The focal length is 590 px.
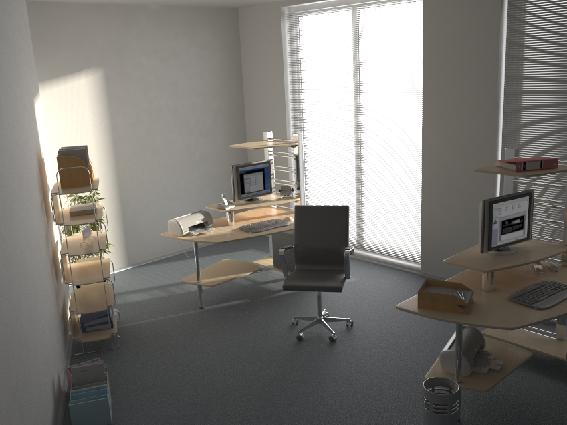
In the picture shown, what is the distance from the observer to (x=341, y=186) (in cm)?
706

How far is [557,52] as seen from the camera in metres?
4.96

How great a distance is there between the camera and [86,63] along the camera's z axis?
6411 millimetres

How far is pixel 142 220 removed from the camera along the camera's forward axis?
7.15m

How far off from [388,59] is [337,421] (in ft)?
12.7

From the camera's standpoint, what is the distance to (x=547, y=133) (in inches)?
203

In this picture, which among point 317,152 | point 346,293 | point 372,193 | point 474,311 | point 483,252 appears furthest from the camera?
point 317,152

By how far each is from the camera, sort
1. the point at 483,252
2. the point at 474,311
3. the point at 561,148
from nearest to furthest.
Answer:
the point at 474,311 < the point at 483,252 < the point at 561,148

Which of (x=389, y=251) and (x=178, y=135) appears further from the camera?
(x=178, y=135)

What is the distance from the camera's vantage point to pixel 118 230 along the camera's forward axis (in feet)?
22.8

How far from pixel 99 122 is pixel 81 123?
0.20 metres

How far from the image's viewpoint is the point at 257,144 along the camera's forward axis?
6142mm

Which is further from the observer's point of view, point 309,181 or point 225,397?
point 309,181

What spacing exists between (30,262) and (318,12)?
15.1 feet

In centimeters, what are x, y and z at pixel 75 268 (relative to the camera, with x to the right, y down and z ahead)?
(-180, 49, 516)

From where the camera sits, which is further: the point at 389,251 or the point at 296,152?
the point at 389,251

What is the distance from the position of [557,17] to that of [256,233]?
10.5 ft

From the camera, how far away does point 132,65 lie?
22.2ft

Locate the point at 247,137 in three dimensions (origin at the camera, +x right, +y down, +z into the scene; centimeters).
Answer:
(-48, -101, 805)

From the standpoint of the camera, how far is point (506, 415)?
3791 millimetres

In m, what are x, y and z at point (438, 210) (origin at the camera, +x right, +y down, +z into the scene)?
(1.59, -0.02, 6.05)

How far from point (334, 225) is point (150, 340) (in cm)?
188

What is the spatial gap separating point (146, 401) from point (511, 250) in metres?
2.81
